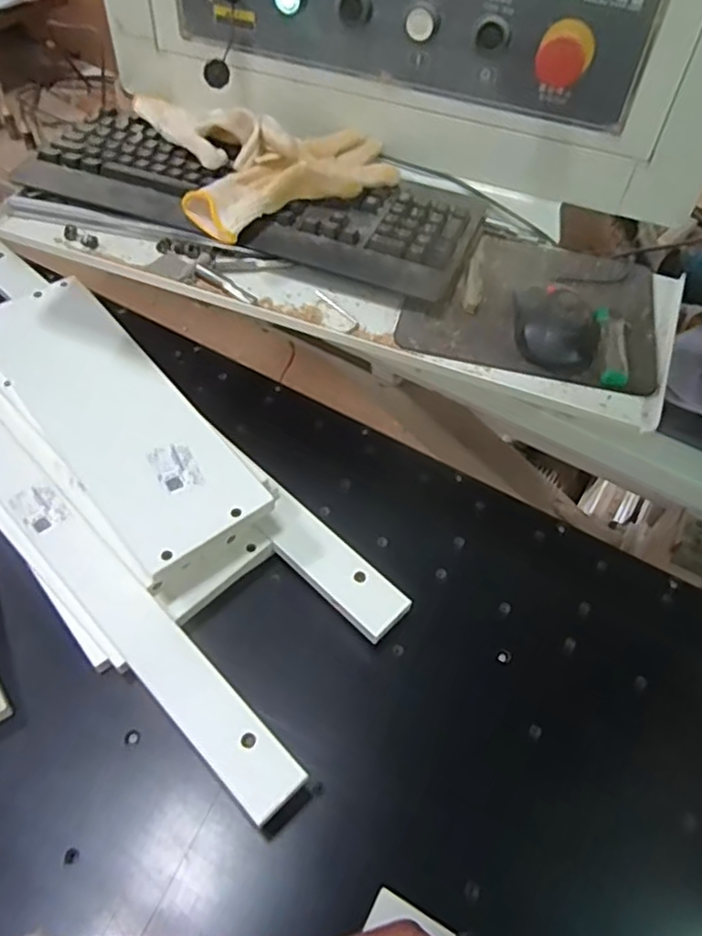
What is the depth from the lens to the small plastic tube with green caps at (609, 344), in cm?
56.1
